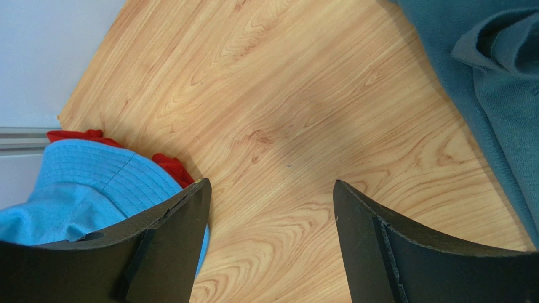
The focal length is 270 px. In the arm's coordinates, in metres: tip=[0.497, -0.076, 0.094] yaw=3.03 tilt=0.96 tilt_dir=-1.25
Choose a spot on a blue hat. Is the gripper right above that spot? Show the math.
Blue hat: pixel (100, 183)
Going straight down, the gripper lands at: (323, 176)
Gap right in the image: about -0.197 m
Gap up in the image: about -0.014 m
Image right, in the arm's axes = (cos(yaw), sin(yaw)) = (cos(3.03), sin(3.03)) = (-0.994, 0.111)
Image up, in the arm's axes = (-sin(yaw), cos(yaw)) = (-0.111, -0.994)
Move = gap right * image right + gap up * image up = -0.197 * (-0.994, 0.111) + (-0.014) * (-0.111, -0.994) = (0.197, -0.008) m
Goal = tip + move = (0.497, -0.076) + (0.197, -0.008) = (0.694, -0.084) m
Distance to move = sqrt(0.197^2 + (-0.008)^2) = 0.197 m
Lined up (within 0.02 m)? 0.197 >= 0.02, so no
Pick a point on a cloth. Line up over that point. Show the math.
Cloth: pixel (478, 34)
Going straight down, the gripper lands at: (323, 176)
Gap right in the image: about 0.095 m
Gap up in the image: about 0.087 m
Image right, in the arm's axes = (cos(yaw), sin(yaw)) = (cos(3.03), sin(3.03)) = (-0.994, 0.111)
Image up, in the arm's axes = (-sin(yaw), cos(yaw)) = (-0.111, -0.994)
Move = gap right * image right + gap up * image up = 0.095 * (-0.994, 0.111) + 0.087 * (-0.111, -0.994) = (-0.104, -0.076) m
Goal = tip + move = (0.497, -0.076) + (-0.104, -0.076) = (0.393, -0.152) m
Distance to move = sqrt((-0.104)^2 + (-0.076)^2) = 0.129 m
Lined up before the move (within 0.02 m)? 0.129 >= 0.02, so no
